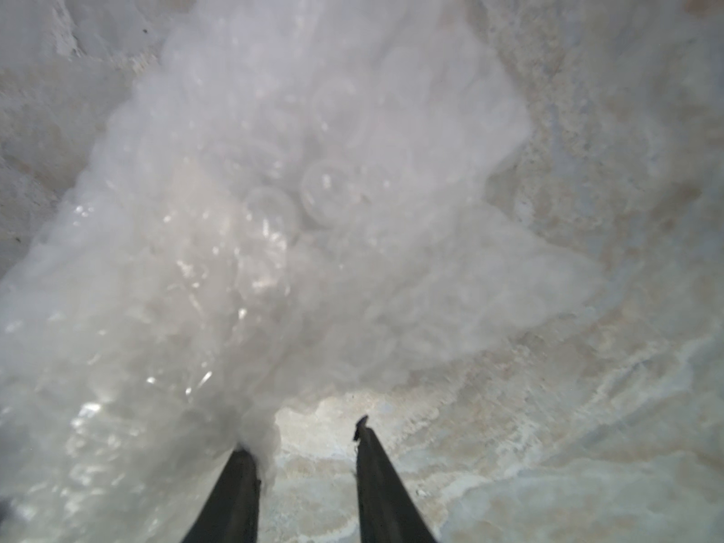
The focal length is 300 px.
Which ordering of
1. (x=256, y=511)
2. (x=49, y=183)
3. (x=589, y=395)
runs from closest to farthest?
(x=256, y=511), (x=49, y=183), (x=589, y=395)

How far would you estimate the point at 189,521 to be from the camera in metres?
0.11

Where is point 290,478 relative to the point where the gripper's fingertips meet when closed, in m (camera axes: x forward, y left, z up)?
(0.038, 0.020, -0.036)

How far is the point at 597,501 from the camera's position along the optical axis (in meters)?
0.14

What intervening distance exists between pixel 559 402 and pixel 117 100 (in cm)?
20.5

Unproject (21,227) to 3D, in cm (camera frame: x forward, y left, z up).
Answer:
(10.7, 13.9, 1.7)

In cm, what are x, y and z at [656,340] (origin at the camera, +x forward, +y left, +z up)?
(13.3, -11.2, -2.5)

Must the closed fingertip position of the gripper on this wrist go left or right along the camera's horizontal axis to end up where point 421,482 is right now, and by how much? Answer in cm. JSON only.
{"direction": "right", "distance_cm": 3.7}

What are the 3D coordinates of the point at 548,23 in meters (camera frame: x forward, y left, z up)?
(0.111, -0.061, 0.077)

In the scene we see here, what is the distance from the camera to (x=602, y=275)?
5.00 inches

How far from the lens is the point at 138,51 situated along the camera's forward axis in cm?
10.1

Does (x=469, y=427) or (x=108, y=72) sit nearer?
(x=108, y=72)

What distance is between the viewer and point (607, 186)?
0.12m

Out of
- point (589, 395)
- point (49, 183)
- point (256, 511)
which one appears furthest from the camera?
point (589, 395)

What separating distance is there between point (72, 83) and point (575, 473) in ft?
0.81

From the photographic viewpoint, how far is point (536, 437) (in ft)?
0.45

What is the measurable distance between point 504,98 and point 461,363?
0.09m

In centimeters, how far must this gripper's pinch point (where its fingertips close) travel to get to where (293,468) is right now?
5.2

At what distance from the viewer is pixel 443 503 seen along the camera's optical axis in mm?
140

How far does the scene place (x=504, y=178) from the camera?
0.12m

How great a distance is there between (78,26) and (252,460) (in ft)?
0.49

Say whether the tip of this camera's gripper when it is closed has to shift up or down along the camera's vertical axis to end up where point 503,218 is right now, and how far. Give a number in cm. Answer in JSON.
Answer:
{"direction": "up", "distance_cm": 6.9}

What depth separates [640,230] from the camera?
0.410 feet

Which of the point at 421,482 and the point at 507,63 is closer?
the point at 507,63

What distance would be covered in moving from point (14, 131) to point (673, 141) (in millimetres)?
242

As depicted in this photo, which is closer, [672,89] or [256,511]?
[256,511]
